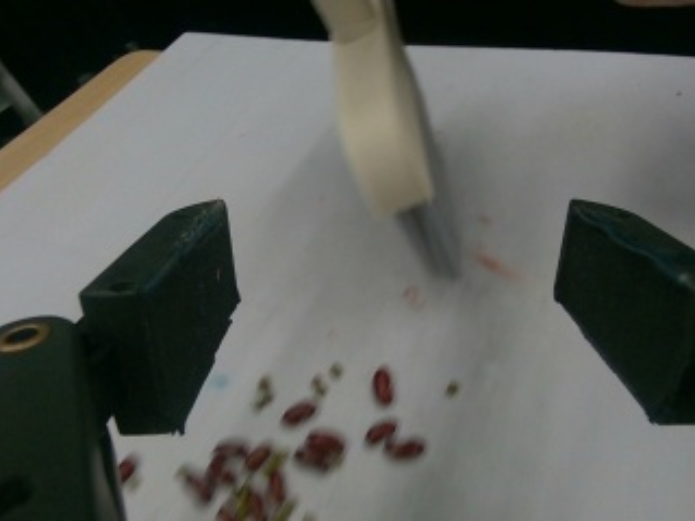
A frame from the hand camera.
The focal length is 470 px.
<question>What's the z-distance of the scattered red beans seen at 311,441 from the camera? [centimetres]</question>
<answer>20.9 centimetres.</answer>
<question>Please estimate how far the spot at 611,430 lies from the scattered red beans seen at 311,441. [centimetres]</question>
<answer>12.7 centimetres.</answer>
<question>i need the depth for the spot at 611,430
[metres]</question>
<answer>0.188 metres.</answer>
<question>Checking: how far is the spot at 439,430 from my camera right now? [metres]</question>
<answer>0.202 metres.</answer>
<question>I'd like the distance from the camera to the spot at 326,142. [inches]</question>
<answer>13.7 inches.</answer>
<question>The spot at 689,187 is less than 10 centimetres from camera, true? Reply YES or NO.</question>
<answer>NO.</answer>
